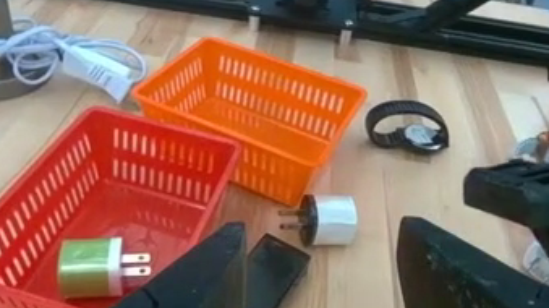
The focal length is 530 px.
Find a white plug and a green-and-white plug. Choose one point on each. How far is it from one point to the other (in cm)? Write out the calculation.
White plug: at (329, 221), depth: about 35.2 cm
Green-and-white plug: at (91, 266), depth: about 29.6 cm
Gap in the image plane: about 14.1 cm
Depth gap = 35.2 - 29.6 = 5.6 cm
Distance = sqrt(gap in the image plane^2 + depth gap^2) = sqrt(14.1^2 + 5.6^2) = 15.2 cm
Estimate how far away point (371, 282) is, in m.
0.349
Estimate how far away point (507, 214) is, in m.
0.260
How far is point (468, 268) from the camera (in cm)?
8.1
